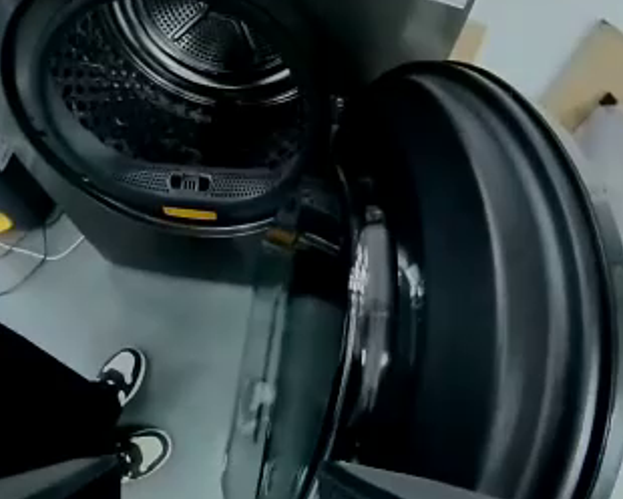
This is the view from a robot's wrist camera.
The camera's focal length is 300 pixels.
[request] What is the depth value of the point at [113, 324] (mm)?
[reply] 629 mm
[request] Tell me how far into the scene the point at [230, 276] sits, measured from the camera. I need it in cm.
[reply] 69.7 cm
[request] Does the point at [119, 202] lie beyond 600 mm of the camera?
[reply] No
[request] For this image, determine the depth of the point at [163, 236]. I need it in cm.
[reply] 56.0 cm
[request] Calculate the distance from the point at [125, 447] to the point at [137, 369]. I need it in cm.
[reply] 19.3 cm
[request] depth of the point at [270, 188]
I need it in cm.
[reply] 49.7 cm
